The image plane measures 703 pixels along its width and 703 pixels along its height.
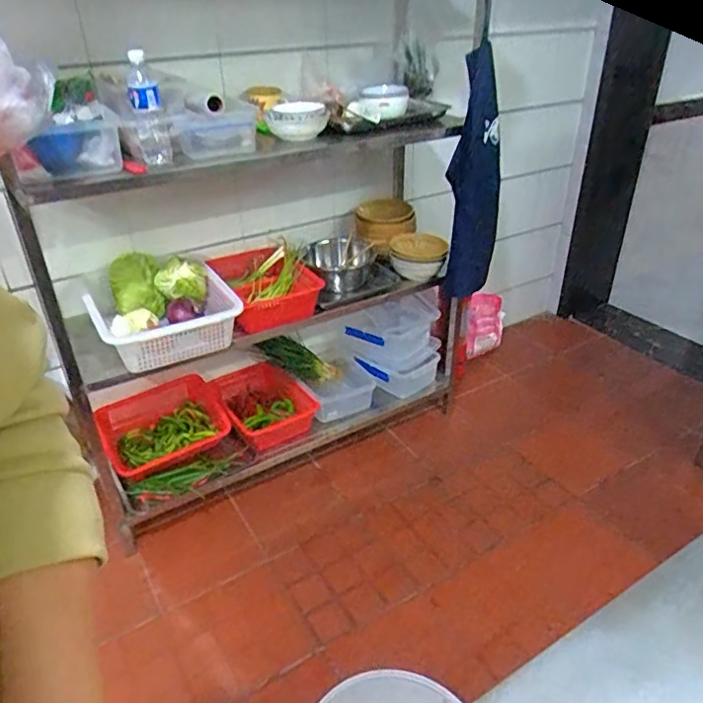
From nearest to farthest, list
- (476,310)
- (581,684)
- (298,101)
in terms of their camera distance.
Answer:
(581,684) → (298,101) → (476,310)

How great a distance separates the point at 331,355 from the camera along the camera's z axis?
202.1cm

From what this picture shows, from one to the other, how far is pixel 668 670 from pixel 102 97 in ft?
4.42

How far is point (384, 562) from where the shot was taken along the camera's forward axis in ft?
5.38

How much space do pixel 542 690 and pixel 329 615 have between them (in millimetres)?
1072

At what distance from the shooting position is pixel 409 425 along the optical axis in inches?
81.28

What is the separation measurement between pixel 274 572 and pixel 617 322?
1.94 meters

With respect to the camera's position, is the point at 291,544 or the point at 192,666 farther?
the point at 291,544

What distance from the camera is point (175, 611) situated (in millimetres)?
1491

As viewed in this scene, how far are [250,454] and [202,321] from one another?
529mm

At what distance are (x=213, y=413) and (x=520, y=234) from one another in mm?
1465

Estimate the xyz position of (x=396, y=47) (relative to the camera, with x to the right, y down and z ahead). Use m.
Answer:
(0.108, -0.731, 1.399)

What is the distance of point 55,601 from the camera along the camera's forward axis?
0.30 meters

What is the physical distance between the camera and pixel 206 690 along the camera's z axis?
1329 millimetres

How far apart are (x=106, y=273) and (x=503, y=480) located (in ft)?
4.58

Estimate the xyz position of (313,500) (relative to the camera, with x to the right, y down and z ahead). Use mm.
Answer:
(-123, 480, 1874)

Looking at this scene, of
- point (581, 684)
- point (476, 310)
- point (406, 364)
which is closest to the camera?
point (581, 684)

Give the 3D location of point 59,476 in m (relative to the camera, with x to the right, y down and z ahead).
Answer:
(-0.165, 0.070, 0.328)

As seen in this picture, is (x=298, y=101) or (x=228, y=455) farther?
(x=228, y=455)

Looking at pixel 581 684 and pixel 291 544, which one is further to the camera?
pixel 291 544

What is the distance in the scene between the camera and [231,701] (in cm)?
130.8

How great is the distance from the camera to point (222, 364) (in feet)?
5.87

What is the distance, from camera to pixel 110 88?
3.968ft
